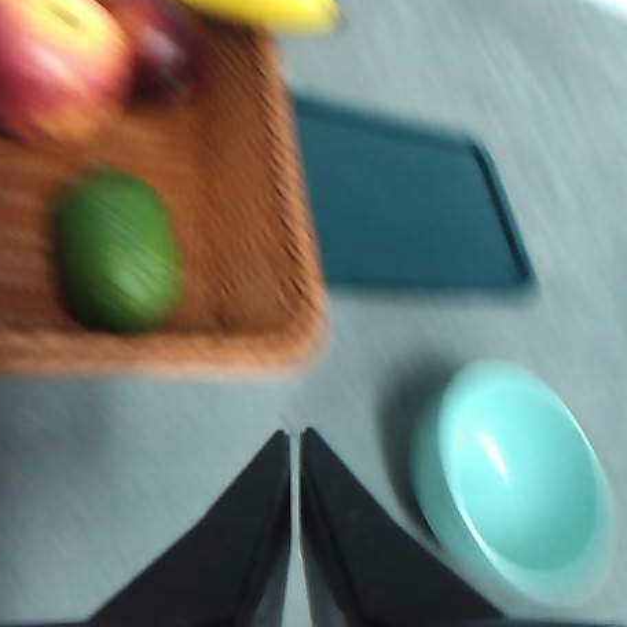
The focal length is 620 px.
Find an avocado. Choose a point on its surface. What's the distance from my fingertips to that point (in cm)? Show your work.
Where the fingertips would meet: at (301, 447), depth ≈ 12.3 cm
Avocado: at (118, 270), depth ≈ 26.5 cm
Forward = object depth − fingertip depth = 26.5 − 12.3 = 14.2 cm
Right of the fingertips ≈ -7.6 cm
Down from the fingertips ≈ -4.1 cm
Straight-line distance = √(forward² + right² + down²) = √(14.2² + (-7.6)² + (-4.1)²) = 16.6 cm
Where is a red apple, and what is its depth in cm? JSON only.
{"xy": [162, 29], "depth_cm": 33.3}
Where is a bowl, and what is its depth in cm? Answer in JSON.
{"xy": [508, 475], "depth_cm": 40.2}
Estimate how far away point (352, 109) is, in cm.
50.2
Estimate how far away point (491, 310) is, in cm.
48.0
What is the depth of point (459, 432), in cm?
39.6
